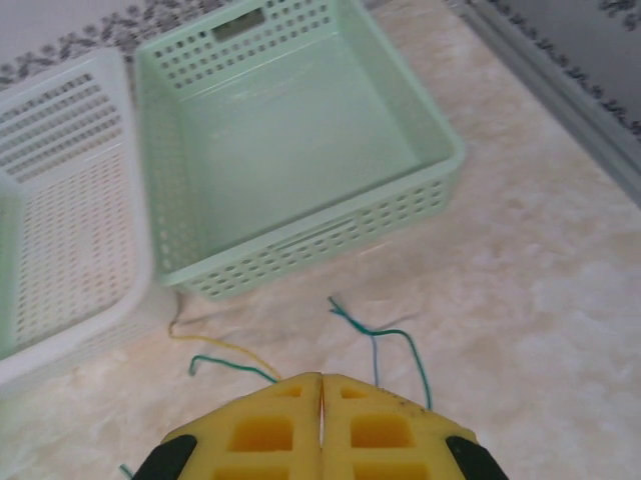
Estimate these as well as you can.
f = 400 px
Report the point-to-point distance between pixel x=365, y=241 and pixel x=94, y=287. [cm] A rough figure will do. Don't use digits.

twenty-eight centimetres

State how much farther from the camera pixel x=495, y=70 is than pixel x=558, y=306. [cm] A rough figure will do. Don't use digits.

thirteen centimetres

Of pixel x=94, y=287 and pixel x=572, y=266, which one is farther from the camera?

pixel x=94, y=287

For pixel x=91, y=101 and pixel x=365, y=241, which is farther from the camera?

pixel x=91, y=101

